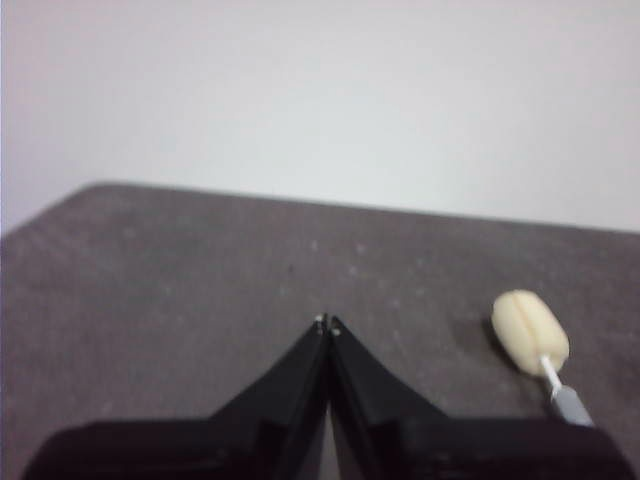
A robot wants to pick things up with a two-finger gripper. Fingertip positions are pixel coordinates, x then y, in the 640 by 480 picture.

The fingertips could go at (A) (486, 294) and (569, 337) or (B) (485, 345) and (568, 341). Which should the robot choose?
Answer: B

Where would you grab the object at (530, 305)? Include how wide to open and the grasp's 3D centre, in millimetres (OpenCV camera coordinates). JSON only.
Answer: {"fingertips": [[501, 352], [570, 356]], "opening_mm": 63, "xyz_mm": [183, 100, 401]}

